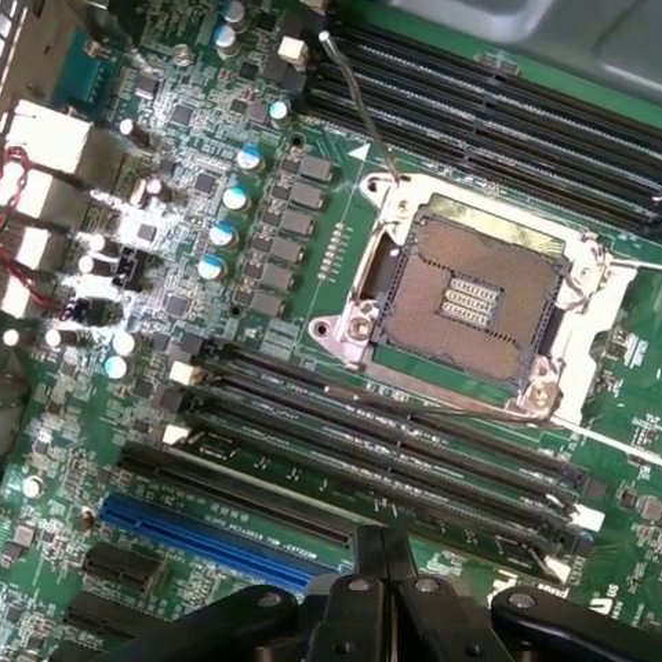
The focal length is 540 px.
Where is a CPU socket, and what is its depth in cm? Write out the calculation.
Location: (486, 298)
Opposite edges: (360, 262), (591, 344)
Apparent size = sqrt((591 - 360)**2 + (344 - 262)**2) = 245 px
Actual size ~ 8.6 cm
Depth = focal length * actual size / apparent size = 540 * 8.6 / 245 = 19.0 cm
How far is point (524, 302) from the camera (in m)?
0.199
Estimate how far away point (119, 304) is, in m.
0.203
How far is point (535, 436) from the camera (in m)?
0.202
